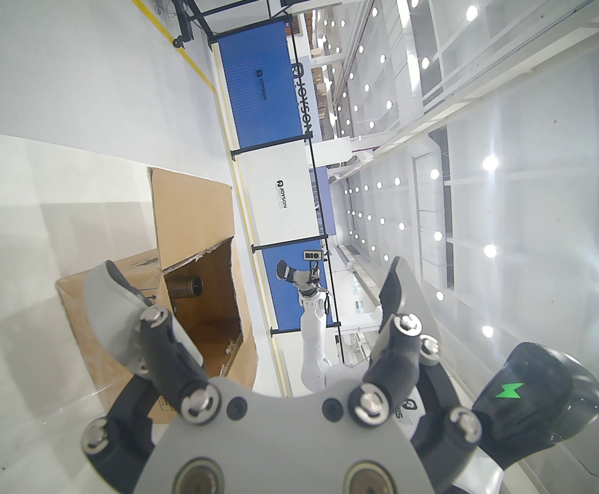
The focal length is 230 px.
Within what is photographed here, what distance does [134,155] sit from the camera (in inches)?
51.25

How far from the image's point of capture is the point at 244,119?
301.5 centimetres

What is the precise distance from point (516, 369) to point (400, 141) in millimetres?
5946

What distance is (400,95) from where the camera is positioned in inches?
188.66

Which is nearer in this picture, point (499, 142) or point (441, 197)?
point (499, 142)

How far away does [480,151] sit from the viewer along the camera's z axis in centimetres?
383.2

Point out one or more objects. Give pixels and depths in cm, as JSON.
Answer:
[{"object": "box", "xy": [196, 224], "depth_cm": 34.3}, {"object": "cylinder", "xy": [184, 286], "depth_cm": 48.7}]

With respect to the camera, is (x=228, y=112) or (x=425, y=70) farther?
(x=425, y=70)

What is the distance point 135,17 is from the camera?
139.8 cm

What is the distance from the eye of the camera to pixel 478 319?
4123mm

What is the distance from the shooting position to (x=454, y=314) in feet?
15.44

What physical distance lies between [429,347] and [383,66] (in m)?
7.33

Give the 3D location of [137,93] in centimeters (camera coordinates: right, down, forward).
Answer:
(-97.2, -103.3, 138.8)

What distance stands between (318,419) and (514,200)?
497.1 cm

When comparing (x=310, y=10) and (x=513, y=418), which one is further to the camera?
(x=310, y=10)

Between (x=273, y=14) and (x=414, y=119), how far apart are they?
3603mm

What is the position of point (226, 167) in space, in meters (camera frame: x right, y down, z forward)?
(-0.779, -1.087, 2.900)

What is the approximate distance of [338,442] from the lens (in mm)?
50
